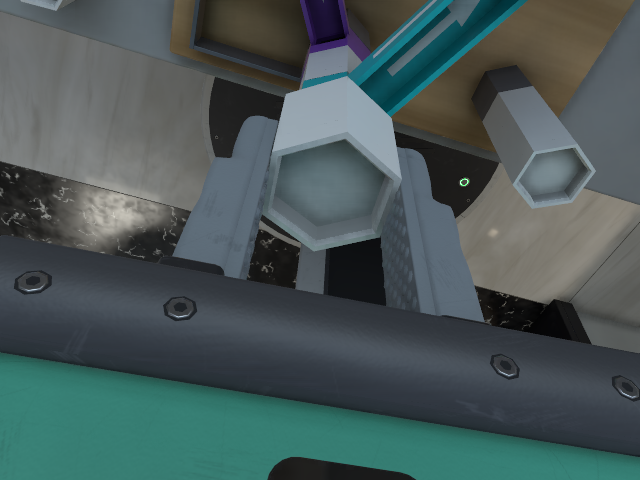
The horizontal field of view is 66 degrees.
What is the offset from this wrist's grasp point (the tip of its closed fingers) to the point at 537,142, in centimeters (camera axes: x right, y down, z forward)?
(11.3, -2.6, 10.2)

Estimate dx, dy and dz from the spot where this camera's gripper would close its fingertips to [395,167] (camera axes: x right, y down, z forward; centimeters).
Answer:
(1.8, 0.6, -2.1)

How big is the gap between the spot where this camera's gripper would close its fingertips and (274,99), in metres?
0.74

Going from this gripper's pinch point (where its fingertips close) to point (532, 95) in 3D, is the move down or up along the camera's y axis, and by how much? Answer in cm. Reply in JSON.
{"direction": "up", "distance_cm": 6.3}

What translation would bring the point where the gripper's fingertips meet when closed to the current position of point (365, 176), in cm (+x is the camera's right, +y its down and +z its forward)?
(1.0, 0.7, -1.3)

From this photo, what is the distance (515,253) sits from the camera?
139.8cm

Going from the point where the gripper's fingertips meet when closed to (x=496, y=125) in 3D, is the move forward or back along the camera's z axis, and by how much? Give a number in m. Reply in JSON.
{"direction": "forward", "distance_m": 0.148}

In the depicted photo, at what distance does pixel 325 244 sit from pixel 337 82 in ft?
0.17

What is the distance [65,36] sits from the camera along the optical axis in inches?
42.55

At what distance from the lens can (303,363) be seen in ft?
0.23

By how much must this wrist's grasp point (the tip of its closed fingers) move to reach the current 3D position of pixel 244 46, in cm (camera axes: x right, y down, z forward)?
(-5.7, -11.0, 18.7)

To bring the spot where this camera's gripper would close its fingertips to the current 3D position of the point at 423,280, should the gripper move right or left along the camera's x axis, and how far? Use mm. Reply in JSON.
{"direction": "right", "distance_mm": 20}

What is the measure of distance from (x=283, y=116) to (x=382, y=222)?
0.04 m

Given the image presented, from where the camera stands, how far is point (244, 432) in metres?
0.06

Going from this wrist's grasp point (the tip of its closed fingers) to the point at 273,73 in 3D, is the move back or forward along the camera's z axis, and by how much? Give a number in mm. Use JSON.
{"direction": "forward", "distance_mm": 177}

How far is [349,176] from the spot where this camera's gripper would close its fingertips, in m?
0.02

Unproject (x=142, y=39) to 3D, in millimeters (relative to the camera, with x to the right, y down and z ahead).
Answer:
(-133, -150, 369)

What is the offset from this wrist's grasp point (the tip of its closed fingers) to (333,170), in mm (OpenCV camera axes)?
(1, 6, -14)

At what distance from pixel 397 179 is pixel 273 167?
3.5 cm

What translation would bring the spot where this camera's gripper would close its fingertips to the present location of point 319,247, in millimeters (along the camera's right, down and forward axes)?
(-4, 29, -7)
